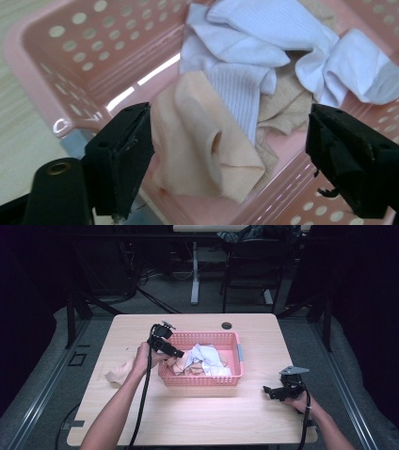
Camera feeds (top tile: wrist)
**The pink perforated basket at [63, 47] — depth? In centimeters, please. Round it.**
about 15 centimeters

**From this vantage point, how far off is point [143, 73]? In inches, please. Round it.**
about 8 inches

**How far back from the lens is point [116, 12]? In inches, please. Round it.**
about 6 inches

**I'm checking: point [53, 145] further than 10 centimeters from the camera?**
yep

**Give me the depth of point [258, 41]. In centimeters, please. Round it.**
about 19 centimeters

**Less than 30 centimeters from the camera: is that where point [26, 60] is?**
yep

